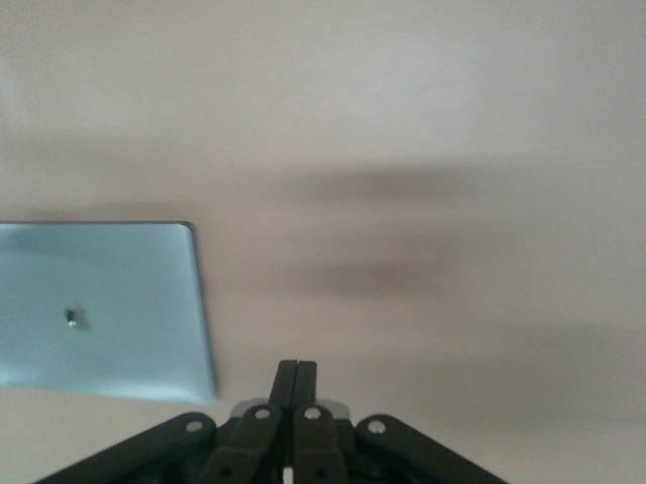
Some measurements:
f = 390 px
What is the depth value of the spot at (x=565, y=347)? -> 35.9 cm
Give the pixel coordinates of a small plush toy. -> I don't see the small plush toy anywhere in the frame.
Where in the image do you see the laptop, and how far from the camera (in centimeters)? -> (x=102, y=308), 42.7 cm
